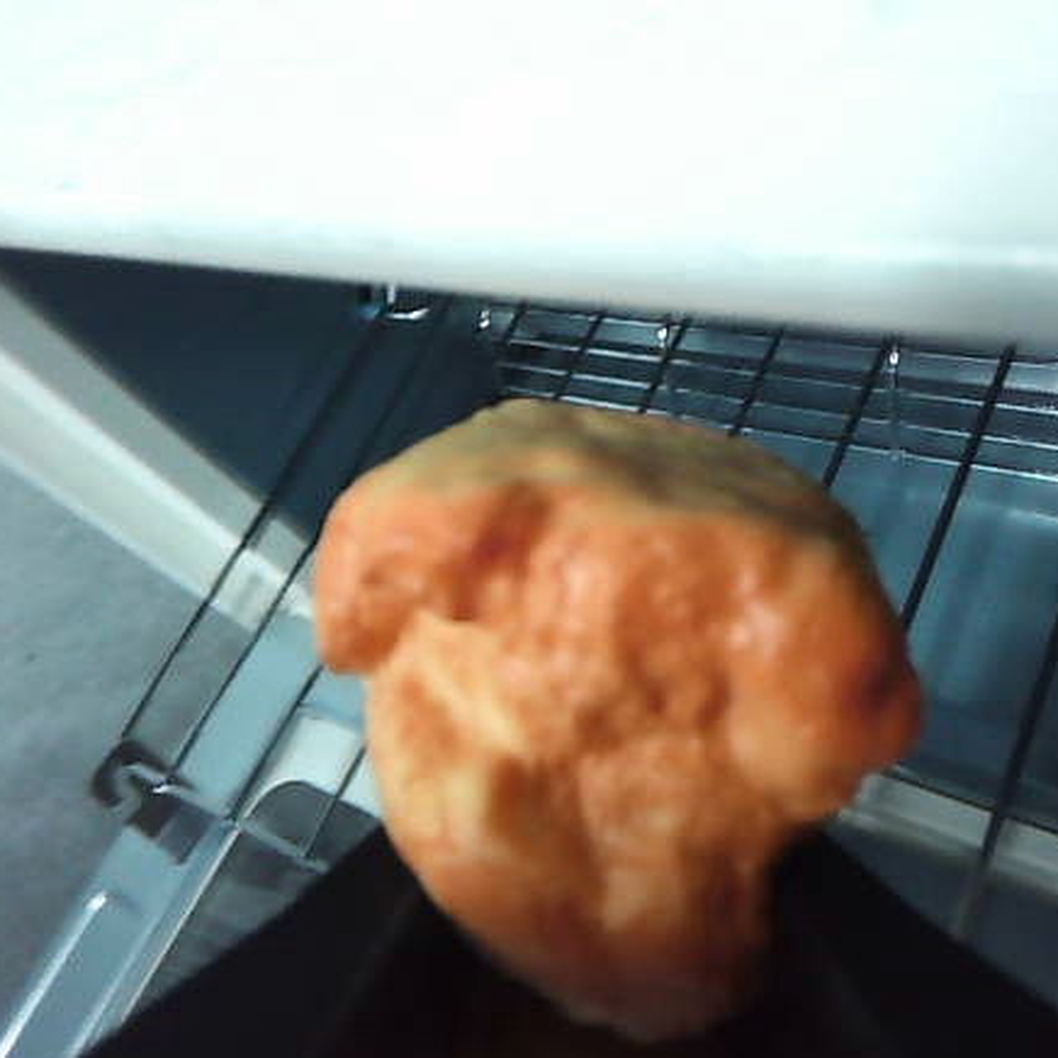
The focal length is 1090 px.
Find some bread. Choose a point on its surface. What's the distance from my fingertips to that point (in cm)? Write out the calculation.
Where the fingertips would meet: at (597, 785), depth ~ 12.3 cm
Bread: at (626, 640), depth ~ 7.8 cm
Forward = object depth - fingertip depth = 7.8 - 12.3 = -4.5 cm
Right of the fingertips ~ 0.2 cm
Down from the fingertips ~ -2.1 cm
Straight-line distance = sqrt(forward**2 + right**2 + down**2) = sqrt((-4.5)**2 + 0.2**2 + (-2.1)**2) = 5.0 cm
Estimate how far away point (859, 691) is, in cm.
7.9
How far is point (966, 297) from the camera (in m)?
0.063
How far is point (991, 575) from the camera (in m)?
0.244
